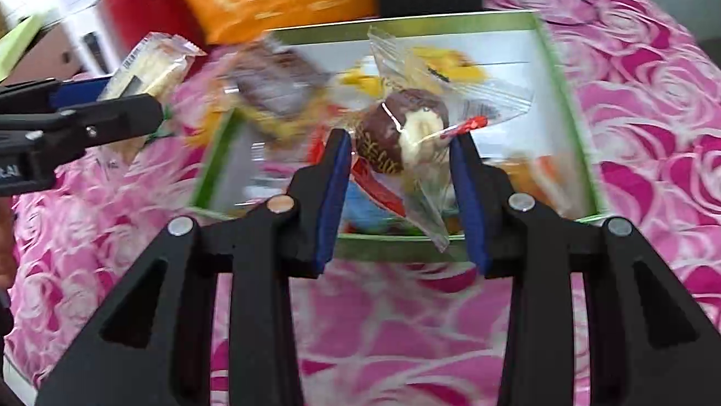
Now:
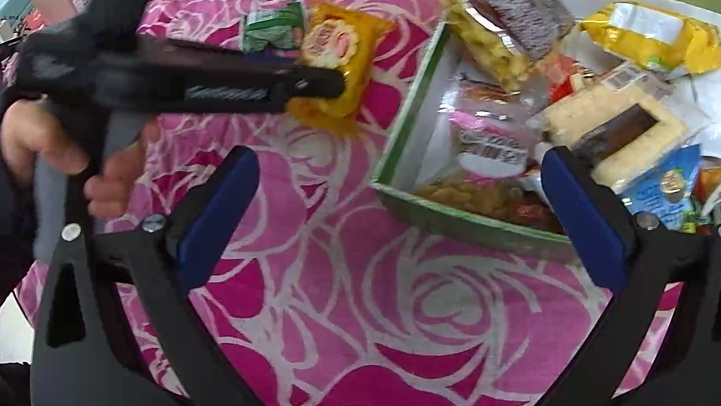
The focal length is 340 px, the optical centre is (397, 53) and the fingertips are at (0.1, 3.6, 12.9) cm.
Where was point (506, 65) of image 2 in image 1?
[271, 128]
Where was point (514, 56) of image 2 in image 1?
[270, 121]
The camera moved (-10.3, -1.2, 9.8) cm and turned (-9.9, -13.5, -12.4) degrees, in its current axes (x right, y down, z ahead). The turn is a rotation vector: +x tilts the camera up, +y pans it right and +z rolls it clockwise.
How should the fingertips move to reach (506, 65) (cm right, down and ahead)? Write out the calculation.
Same point in image 1: (271, 128)
Lens distortion: too large to triangulate
Depth ≈ 17.7 cm
Right of the camera ≈ 5.9 cm
Down from the camera ≈ 0.6 cm
From the fingertips = (right, down, depth) − fingertips = (5.9, 0.6, 17.7) − (0.1, 3.6, 12.9) = (5.8, -3.0, 4.8) cm
Between the fingers? no
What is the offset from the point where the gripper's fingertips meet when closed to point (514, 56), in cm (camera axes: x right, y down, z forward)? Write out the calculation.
Same point in image 1: (270, 121)
Lens distortion: too large to triangulate
Depth ≈ 17.0 cm
Right of the camera ≈ 6.1 cm
Down from the camera ≈ 0.1 cm
From the fingertips = (right, down, depth) − fingertips = (6.1, 0.1, 17.0) − (0.1, 3.6, 12.9) = (6.0, -3.5, 4.1) cm
Between the fingers? no
